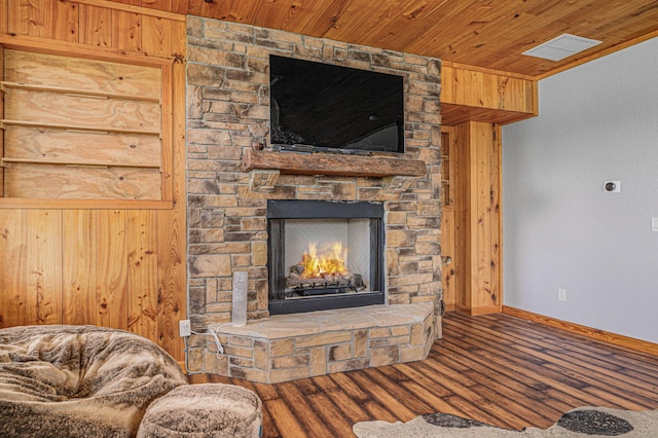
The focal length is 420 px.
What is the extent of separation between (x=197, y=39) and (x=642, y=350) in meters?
4.16

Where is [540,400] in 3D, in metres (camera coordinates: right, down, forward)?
(1.24, 1.07, 2.46)

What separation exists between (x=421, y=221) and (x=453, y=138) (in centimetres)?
167

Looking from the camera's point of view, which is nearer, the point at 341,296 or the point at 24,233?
the point at 24,233

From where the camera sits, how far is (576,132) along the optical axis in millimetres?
3945

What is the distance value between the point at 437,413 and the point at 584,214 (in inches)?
103

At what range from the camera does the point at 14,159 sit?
265 centimetres

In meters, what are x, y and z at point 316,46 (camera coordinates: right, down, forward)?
(-0.10, -1.37, 3.33)

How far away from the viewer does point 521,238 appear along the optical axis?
4.55 meters

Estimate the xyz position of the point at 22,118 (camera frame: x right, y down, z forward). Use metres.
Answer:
(-2.05, -0.67, 2.80)

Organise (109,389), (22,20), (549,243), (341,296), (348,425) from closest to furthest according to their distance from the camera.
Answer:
(109,389)
(348,425)
(22,20)
(341,296)
(549,243)

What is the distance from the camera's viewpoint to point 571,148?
400 centimetres

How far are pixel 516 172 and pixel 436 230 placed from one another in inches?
58.7

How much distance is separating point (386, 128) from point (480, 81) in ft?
4.40

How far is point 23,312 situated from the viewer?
2.64 metres

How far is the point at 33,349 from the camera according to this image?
1.86 metres

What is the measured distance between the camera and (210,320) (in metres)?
2.98

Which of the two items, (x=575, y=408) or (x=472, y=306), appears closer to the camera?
(x=575, y=408)

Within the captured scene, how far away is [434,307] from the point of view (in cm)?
373

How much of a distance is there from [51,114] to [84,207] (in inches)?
28.1

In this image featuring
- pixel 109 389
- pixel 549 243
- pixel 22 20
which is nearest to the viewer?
pixel 109 389

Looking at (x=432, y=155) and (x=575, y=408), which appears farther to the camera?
(x=432, y=155)

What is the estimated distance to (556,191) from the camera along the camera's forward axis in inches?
163
